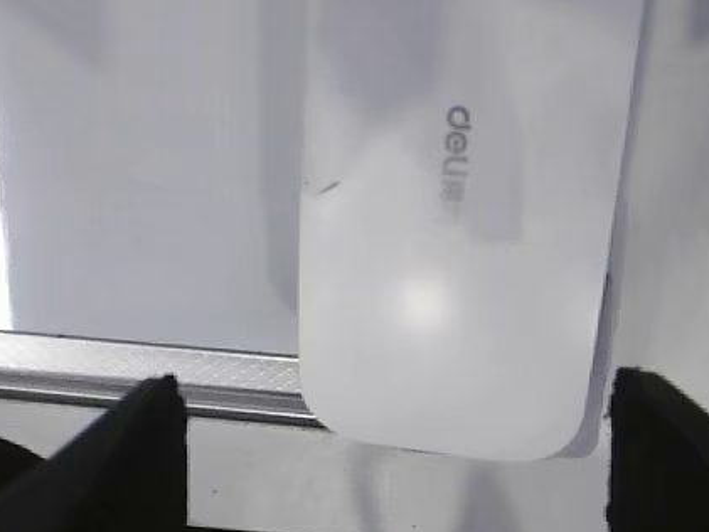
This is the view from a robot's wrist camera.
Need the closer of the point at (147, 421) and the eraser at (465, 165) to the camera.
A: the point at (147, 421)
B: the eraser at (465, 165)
A
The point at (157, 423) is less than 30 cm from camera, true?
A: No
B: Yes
B
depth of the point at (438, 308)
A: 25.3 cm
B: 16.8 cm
B
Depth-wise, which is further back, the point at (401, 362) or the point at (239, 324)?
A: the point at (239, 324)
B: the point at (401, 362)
A
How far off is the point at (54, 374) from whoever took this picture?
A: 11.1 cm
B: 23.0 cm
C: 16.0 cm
B
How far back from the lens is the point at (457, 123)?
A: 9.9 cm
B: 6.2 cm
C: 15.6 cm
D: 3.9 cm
C
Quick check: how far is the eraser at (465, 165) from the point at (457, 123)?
0.8 cm
